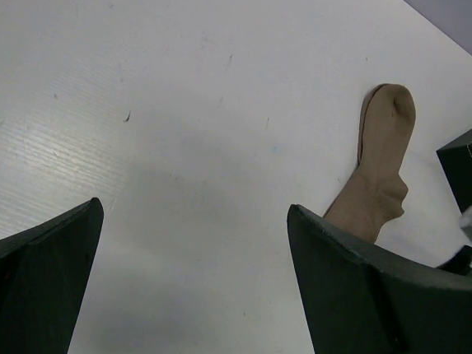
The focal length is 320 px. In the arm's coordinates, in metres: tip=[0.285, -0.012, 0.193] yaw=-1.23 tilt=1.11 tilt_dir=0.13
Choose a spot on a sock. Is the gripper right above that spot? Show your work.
Sock: pixel (373, 178)
Where the gripper would land: (128, 220)
Offset right in the picture: about 0.319 m
Offset up in the picture: about 0.065 m
Picture right, in the arm's axes = (cos(yaw), sin(yaw)) = (cos(-1.23), sin(-1.23)) = (0.334, -0.942)
Picture up, in the arm's axes = (-sin(yaw), cos(yaw)) = (0.942, 0.334)
Move = offset right * picture right + offset up * picture up = 0.319 * (0.334, -0.942) + 0.065 * (0.942, 0.334) = (0.168, -0.279) m
Target = tip + move = (0.285, -0.012) + (0.168, -0.279) = (0.453, -0.291) m
Distance to move = sqrt(0.168^2 + (-0.279)^2) = 0.326 m
Lined up (within 0.02 m)? 0.326 >= 0.02, so no
